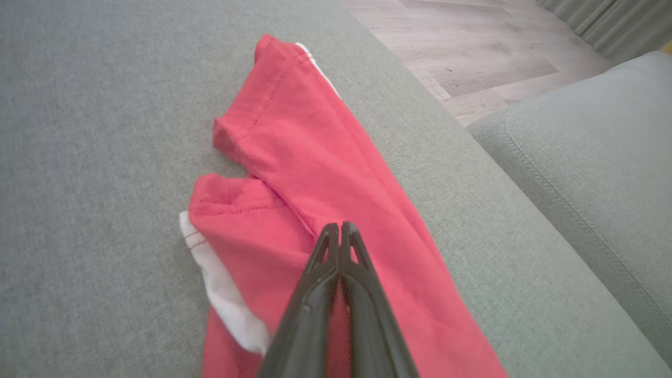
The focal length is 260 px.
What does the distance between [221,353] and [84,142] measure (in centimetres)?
13.9

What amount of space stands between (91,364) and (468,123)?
1.132m

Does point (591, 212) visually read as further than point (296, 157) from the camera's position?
Yes

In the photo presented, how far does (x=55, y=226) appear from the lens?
118mm

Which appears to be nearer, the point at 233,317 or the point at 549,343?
the point at 233,317

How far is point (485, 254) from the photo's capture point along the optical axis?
17.8 cm

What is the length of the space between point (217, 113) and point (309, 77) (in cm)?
6.5

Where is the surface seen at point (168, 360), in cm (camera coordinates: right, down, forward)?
(-7.0, 6.2, 10.5)

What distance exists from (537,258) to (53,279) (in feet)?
0.973

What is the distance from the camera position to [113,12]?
0.644ft

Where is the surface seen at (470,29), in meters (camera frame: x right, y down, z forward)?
(0.786, -1.061, 1.474)

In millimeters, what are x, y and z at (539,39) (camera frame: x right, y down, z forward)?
(1494, -1258, 1816)

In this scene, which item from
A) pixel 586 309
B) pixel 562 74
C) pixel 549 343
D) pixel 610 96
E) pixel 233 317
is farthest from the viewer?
pixel 562 74

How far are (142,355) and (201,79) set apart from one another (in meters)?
0.174

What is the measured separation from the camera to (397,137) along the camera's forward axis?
0.213m

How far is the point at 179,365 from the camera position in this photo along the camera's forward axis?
0.105 meters

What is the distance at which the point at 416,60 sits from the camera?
1087 millimetres

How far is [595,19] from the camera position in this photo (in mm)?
2211

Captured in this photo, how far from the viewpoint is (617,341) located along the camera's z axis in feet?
0.604

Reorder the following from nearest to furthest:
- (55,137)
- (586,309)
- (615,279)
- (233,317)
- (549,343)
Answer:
(233,317) → (55,137) → (549,343) → (586,309) → (615,279)

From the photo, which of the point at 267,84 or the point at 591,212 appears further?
the point at 591,212

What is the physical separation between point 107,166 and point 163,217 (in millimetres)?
45

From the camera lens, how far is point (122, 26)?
7.51 inches
